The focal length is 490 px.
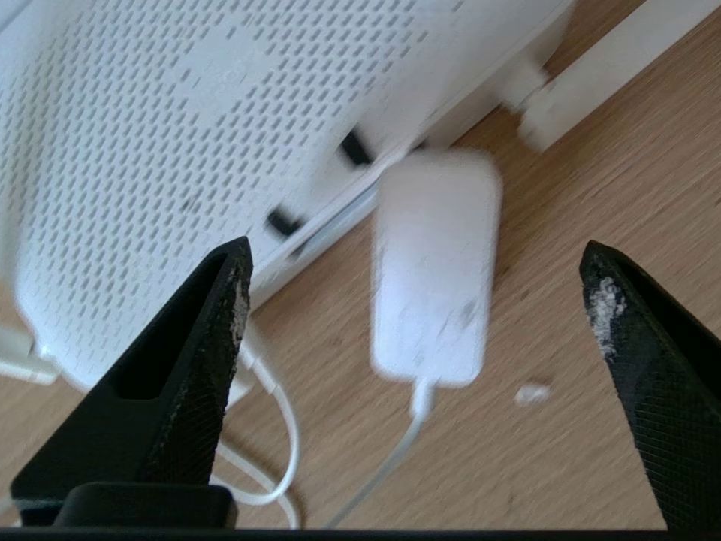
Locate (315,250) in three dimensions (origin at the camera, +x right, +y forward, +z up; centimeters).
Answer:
(-1.7, 18.2, 0.7)

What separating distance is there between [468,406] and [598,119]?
0.117 metres

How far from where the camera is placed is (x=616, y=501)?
16.3 cm

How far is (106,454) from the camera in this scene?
2.56 inches

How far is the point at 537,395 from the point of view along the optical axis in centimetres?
17.3

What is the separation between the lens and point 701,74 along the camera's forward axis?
17.3cm

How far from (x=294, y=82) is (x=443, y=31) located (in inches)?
2.07

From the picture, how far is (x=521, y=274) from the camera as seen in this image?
17.9 cm

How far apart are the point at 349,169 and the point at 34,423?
18.4 cm

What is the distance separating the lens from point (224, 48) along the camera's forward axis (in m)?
0.177

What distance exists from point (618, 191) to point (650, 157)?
0.055 feet

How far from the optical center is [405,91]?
0.532 ft

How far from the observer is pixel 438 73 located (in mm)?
159

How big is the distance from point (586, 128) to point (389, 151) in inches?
3.06

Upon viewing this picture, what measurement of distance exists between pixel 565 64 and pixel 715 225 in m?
0.079

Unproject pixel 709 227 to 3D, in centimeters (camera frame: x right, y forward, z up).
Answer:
(12.2, 16.7, 1.5)

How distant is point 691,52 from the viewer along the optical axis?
17.5 cm

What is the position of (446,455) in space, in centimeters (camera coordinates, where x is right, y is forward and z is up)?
(3.1, 17.8, -6.8)
